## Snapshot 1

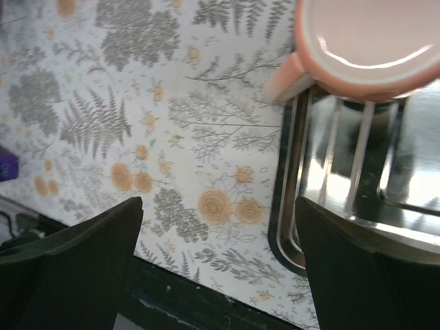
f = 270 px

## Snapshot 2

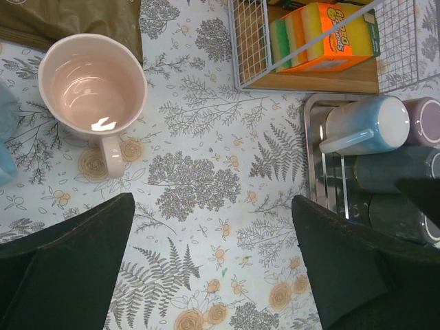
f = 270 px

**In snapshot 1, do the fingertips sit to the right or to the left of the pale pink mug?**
left

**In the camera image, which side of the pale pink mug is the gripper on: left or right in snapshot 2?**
right

